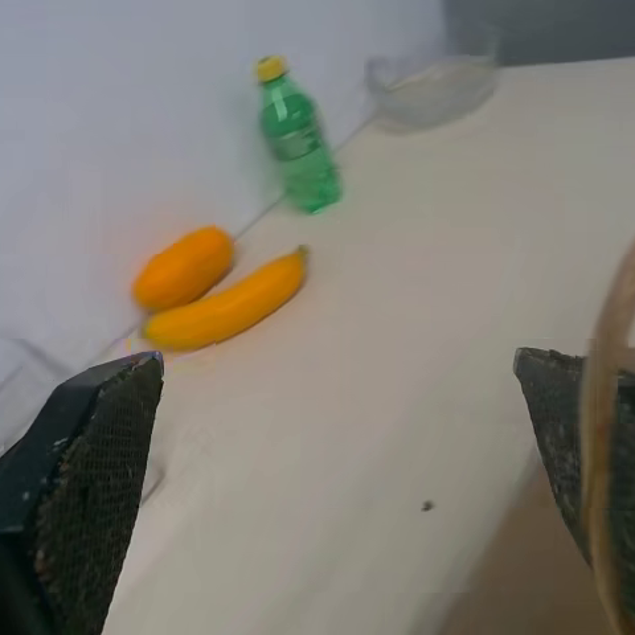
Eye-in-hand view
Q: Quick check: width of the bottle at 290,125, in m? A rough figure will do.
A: 0.05 m
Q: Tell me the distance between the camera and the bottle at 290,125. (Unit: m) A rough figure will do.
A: 0.51 m
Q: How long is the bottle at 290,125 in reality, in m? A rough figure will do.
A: 0.16 m
